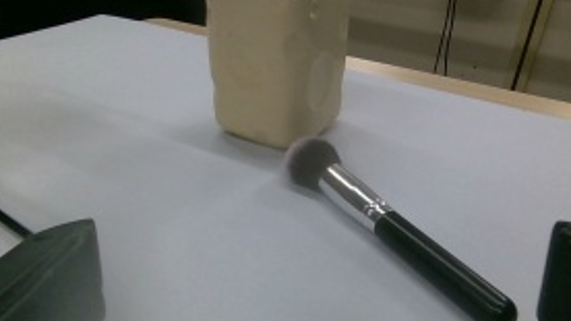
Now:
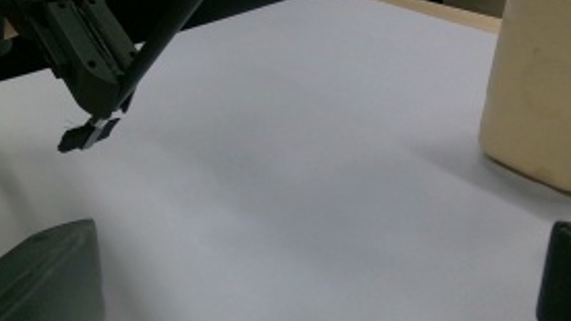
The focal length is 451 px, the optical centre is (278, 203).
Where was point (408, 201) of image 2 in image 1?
[155, 171]
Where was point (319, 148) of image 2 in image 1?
[80, 140]
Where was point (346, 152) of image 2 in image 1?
[105, 141]
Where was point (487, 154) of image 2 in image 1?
[224, 129]
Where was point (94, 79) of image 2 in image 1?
moved
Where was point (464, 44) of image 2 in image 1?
hidden
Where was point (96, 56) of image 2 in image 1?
moved
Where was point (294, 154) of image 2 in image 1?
[54, 148]
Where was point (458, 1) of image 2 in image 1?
hidden
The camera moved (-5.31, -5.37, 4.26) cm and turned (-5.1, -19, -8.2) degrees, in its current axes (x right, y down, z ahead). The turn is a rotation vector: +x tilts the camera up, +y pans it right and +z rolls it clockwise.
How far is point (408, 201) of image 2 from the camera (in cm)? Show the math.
Match in image 1: (155, 171)
Lens distortion: small
Without the rotation = (155, 171) rotated by (5.1, 19, 8.2) degrees = (315, 125)
Shift in x = 315 - 408 = -93 px
Pixels from centre = 315 - 278 = 37 px
Depth = (focal length · move right - pixels from centre · move ahead) / shift = (451 · (-5.31) - 37 · 4.26) / (-93) = (-2394.81 - 157.62) / (-93) = -2552.43 / (-93) = 27.4 cm
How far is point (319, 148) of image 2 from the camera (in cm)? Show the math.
Match in image 1: (80, 140)
Lens distortion: small
Without the rotation = (80, 140) rotated by (5.1, 19, 8.2) degrees = (251, 89)
Shift in x = 251 - 319 = -68 px
Pixels from centre = 251 - 278 = -27 px
Depth = (focal length · move right - pixels from centre · move ahead) / shift = (451 · (-5.31) - (-27) · 4.26) / (-68) = (-2394.81 - (-115.02)) / (-68) = -2279.79 / (-68) = 33.5 cm
